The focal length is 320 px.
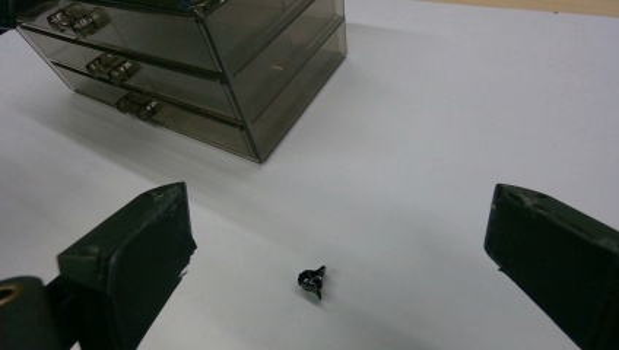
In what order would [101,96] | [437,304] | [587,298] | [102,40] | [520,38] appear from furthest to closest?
[101,96] → [520,38] → [102,40] → [437,304] → [587,298]

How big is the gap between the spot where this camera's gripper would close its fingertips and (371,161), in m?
0.099

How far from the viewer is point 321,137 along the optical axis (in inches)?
8.81

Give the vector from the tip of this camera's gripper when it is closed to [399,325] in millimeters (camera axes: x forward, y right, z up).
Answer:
(33, 33, -63)

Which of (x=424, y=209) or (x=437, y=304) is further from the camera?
(x=424, y=209)

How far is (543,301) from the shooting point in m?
0.075

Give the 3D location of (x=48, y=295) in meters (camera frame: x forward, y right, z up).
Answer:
(0.054, -0.045, -0.021)

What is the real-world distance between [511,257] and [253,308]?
12.1 cm

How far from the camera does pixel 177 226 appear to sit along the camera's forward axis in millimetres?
78

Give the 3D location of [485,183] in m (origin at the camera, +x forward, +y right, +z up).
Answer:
(0.183, 0.102, -0.005)

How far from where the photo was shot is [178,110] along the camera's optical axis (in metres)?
0.217

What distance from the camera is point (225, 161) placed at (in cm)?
22.4

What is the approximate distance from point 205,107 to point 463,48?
8.33 inches

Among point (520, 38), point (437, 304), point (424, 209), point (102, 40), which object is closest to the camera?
point (437, 304)

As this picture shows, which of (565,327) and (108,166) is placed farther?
(108,166)

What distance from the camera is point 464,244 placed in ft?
0.536

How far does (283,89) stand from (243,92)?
0.041 metres

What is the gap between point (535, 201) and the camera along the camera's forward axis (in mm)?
77

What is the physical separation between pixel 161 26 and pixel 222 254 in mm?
124

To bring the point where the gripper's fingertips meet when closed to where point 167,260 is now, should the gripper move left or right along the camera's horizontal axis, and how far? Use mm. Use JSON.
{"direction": "left", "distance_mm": 41}

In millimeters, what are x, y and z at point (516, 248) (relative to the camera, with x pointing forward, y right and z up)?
(82, 54, -19)

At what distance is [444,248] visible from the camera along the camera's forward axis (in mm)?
164

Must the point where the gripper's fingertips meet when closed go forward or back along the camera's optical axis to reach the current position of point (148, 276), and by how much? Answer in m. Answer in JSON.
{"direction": "back", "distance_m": 0.047}

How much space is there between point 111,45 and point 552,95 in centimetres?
29.4

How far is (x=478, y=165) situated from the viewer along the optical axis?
0.627ft

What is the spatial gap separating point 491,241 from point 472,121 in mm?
146
